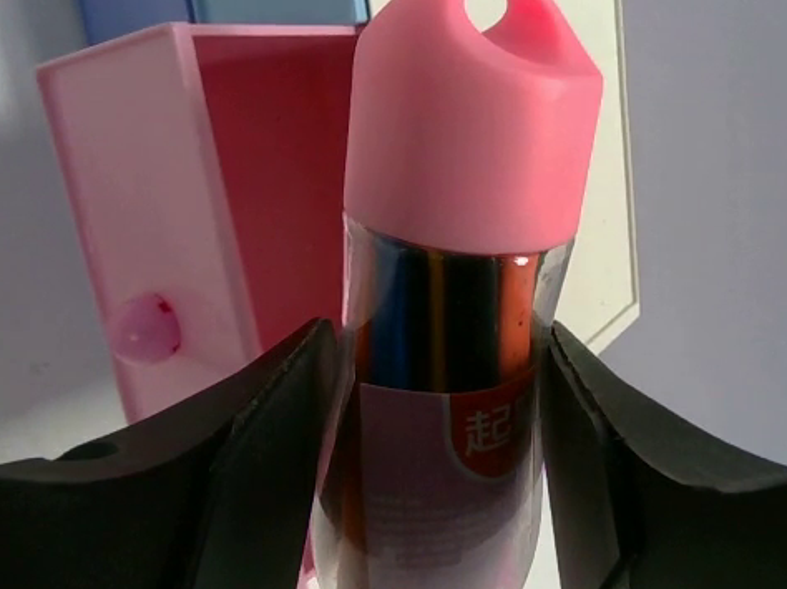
farther object (the pink knob | the pink drawer): the pink knob
width across the pink knob: 1.9 cm
